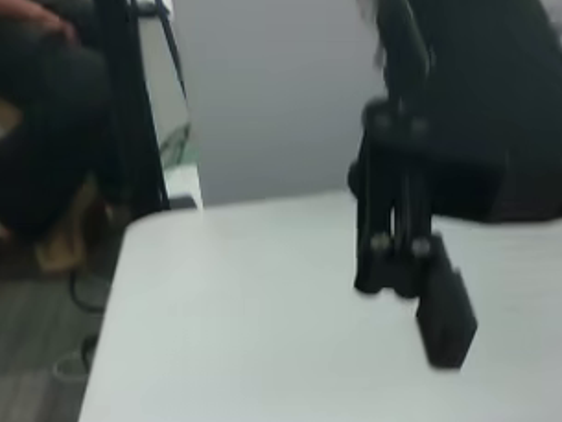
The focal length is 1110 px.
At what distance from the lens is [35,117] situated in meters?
2.43

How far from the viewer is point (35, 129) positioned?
2.44 meters

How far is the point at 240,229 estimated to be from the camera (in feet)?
2.44

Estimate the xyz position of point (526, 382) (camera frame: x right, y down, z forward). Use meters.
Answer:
(0.116, 0.081, 0.525)

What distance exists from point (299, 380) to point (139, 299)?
0.15 m

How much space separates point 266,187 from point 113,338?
0.985 feet

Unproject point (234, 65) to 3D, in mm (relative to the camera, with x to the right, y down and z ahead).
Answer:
(-35, -110, 862)

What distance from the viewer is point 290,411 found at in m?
0.53

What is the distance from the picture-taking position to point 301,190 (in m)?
0.90

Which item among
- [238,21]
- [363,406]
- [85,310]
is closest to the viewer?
[363,406]

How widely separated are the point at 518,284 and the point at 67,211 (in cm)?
200.9

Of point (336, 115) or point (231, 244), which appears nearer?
point (231, 244)

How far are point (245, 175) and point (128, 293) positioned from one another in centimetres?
24.2

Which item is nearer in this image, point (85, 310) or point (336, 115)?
point (336, 115)

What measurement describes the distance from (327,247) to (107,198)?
6.572 ft

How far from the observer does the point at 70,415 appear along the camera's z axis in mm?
1970

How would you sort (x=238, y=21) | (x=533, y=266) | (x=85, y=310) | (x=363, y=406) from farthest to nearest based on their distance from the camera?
(x=85, y=310), (x=238, y=21), (x=533, y=266), (x=363, y=406)

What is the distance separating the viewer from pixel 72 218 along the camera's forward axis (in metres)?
2.54

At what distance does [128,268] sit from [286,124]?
0.22 metres

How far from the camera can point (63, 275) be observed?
255.2 cm

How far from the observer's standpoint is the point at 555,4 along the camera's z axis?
84.9 cm

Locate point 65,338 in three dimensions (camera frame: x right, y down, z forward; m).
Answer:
(-0.438, 0.258, 2.254)
